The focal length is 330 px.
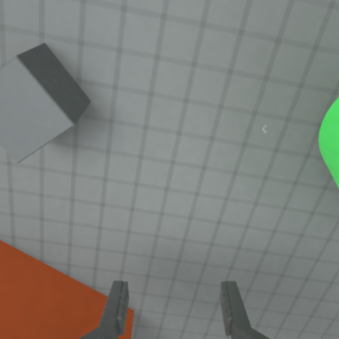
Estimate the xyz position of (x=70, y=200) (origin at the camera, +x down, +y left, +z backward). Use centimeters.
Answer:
(1.5, 4.9, -16.4)

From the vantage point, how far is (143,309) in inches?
7.99

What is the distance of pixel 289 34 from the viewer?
12.7 cm

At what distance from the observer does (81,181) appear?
0.520 ft

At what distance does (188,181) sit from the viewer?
158 mm

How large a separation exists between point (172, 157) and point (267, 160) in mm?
44

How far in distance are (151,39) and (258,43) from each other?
1.64 inches

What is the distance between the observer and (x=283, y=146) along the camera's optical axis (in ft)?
0.490

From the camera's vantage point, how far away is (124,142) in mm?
149

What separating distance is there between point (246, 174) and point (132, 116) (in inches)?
2.36

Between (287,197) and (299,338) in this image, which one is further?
(299,338)

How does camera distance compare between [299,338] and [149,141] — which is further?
[299,338]

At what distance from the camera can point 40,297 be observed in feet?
0.551

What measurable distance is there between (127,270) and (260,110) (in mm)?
113

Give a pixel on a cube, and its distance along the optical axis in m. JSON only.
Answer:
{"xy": [27, 102], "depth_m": 0.111}

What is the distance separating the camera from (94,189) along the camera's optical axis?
161 mm

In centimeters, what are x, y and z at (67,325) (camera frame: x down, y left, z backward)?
(7.9, 5.1, -16.7)

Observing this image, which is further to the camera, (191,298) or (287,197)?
(191,298)
